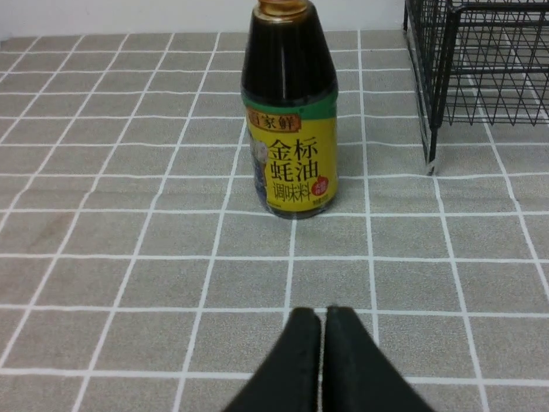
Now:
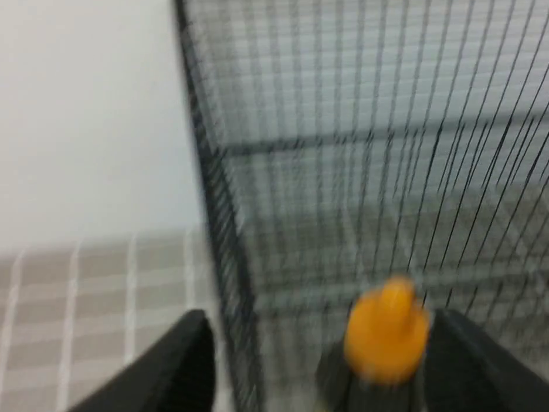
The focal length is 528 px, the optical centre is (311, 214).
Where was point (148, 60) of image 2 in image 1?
out of view
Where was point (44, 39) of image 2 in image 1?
out of view
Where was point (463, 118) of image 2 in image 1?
out of view
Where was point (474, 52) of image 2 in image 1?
out of view
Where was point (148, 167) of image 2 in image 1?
out of view
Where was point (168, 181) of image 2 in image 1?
out of view
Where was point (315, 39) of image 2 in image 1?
out of view
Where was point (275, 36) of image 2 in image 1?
out of view
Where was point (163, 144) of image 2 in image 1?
out of view
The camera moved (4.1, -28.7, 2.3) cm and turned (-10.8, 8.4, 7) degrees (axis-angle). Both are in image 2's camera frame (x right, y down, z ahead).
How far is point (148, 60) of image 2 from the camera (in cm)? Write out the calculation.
Match in image 1: out of view, so can't triangulate
Estimated depth ≈ 34.2 cm
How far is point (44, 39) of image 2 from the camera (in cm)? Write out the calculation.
Match in image 1: out of view, so can't triangulate
Estimated depth ≈ 31.2 cm
